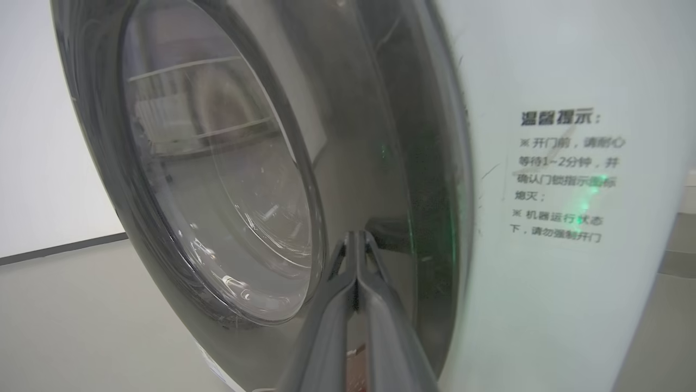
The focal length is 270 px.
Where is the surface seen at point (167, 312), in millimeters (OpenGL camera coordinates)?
(-556, -366, -816)

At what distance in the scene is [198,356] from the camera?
0.64 meters

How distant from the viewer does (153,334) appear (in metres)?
0.74

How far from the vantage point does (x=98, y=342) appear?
2.414 ft

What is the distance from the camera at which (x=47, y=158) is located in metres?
1.04

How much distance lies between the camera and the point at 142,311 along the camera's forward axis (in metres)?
0.85

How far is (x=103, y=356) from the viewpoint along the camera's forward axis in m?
0.68

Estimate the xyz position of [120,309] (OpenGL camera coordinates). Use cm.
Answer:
(-76.3, -38.6, -87.4)

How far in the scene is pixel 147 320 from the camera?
0.80 m

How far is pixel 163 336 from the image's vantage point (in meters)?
0.73

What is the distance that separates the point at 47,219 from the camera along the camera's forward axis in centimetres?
112.4
